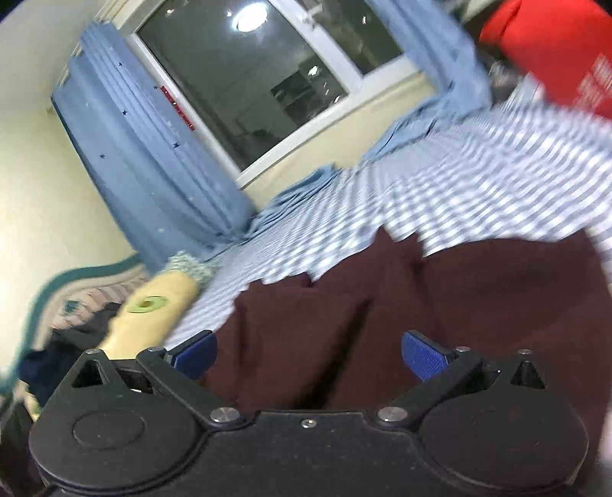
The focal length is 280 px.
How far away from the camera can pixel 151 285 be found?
1.015 meters

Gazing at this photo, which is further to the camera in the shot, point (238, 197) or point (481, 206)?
point (238, 197)

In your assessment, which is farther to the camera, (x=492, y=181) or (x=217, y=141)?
(x=217, y=141)

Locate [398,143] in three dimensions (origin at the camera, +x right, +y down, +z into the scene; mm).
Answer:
(360, -490, 1061)

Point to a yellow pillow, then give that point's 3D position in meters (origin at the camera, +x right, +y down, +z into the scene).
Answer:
[152, 317], at (-0.542, 0.186, 0.870)

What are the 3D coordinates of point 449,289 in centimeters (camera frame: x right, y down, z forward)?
(13.0, 2.4, 24.6)

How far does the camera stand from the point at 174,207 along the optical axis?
5.061 feet

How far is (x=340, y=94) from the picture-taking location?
1297 mm

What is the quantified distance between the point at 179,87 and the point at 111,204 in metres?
0.919

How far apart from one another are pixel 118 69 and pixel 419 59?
158.4cm

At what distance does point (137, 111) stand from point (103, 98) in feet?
1.342

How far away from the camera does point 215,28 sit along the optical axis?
119.0cm

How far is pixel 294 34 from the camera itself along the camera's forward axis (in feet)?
3.823

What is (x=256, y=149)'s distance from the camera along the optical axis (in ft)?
5.030

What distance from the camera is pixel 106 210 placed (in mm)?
1638

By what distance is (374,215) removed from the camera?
0.594m

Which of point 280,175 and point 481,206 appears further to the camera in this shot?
point 280,175

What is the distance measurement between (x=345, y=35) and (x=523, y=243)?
1435 mm
